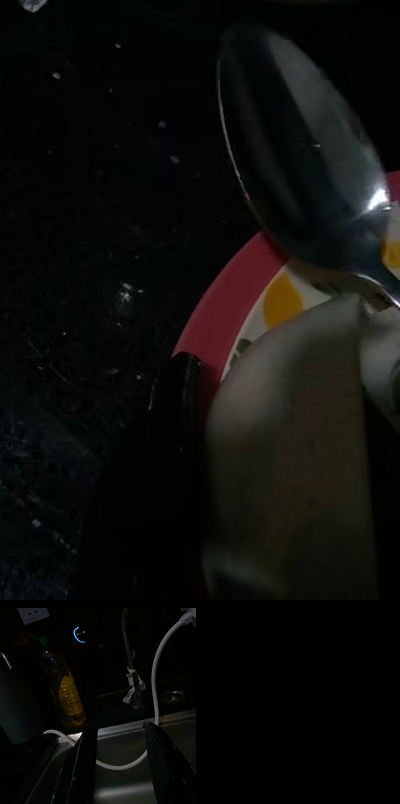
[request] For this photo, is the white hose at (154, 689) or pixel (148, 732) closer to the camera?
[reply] Pixel (148, 732)
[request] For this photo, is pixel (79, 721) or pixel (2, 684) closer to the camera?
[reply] Pixel (2, 684)
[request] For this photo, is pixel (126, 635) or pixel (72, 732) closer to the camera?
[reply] Pixel (126, 635)
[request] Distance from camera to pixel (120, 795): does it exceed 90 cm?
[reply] Nope
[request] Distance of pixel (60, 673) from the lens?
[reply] 45.2 cm
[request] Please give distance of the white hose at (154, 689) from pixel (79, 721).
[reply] 23.5 cm
